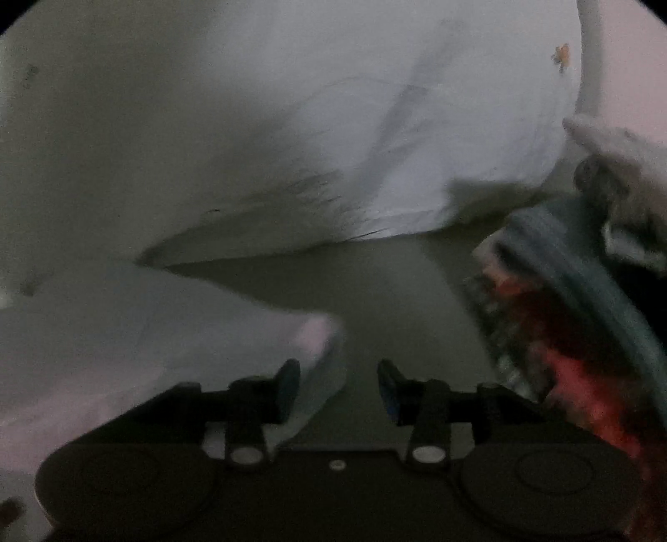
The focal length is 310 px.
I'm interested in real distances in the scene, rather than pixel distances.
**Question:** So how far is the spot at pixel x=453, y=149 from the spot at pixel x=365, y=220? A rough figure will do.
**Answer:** 12 centimetres.

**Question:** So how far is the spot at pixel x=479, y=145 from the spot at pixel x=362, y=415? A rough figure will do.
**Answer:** 28 centimetres.

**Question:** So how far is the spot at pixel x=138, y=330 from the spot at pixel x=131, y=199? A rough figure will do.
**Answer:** 14 centimetres.

